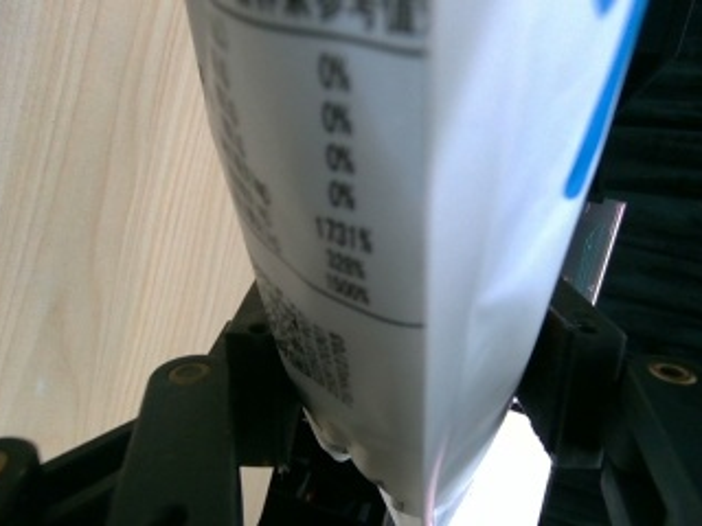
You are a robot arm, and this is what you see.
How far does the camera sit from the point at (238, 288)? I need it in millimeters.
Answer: approximately 336 millimeters
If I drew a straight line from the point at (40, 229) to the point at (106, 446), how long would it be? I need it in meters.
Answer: approximately 0.138 meters
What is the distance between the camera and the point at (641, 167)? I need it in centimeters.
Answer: approximately 134.1 centimeters
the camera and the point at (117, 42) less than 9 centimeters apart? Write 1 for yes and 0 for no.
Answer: 0
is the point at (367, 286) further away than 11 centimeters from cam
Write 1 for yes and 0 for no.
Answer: 0
